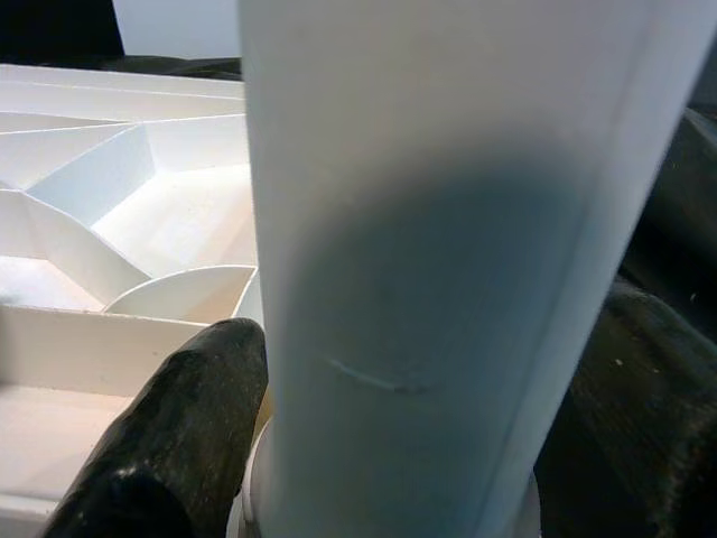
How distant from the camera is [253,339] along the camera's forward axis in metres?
0.090

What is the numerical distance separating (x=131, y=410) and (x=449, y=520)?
0.048 metres

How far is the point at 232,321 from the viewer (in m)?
0.095

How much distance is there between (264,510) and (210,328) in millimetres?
34

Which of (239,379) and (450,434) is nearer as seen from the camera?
(450,434)

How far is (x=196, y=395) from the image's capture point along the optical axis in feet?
0.212

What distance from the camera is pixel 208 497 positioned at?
0.203 ft

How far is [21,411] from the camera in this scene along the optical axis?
0.116 meters

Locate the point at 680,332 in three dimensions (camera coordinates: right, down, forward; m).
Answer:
(0.044, 0.009, 0.062)

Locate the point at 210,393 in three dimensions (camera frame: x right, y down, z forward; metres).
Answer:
(-0.022, 0.019, 0.067)

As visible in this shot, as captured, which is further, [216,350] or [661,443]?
[216,350]

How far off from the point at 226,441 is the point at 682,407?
0.061 metres

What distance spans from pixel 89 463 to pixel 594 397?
0.232ft

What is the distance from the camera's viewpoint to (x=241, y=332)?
0.286 ft

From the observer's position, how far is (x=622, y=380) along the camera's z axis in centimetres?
6.1

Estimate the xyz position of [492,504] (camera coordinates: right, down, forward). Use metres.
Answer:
(0.018, 0.033, 0.062)

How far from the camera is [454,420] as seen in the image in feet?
0.179

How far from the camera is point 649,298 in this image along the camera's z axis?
68mm
